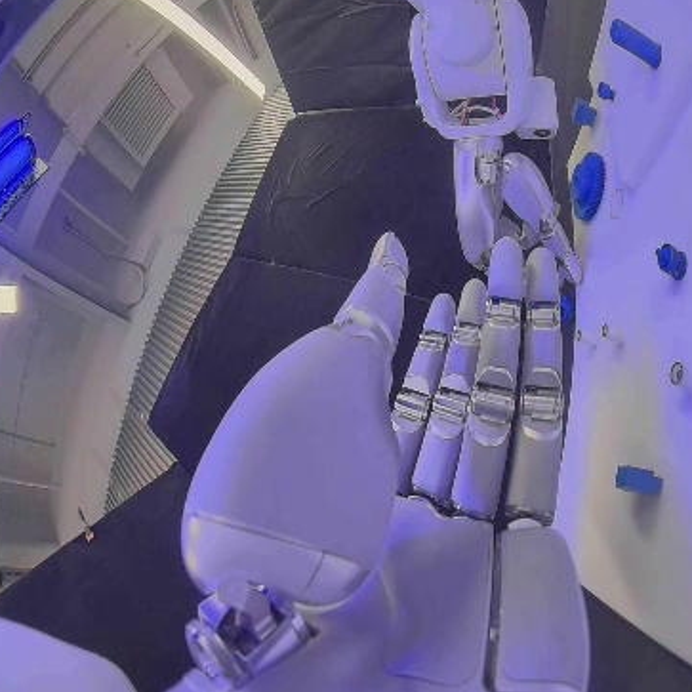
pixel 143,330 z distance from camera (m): 1.38
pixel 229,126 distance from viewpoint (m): 1.65
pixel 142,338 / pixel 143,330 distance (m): 0.04
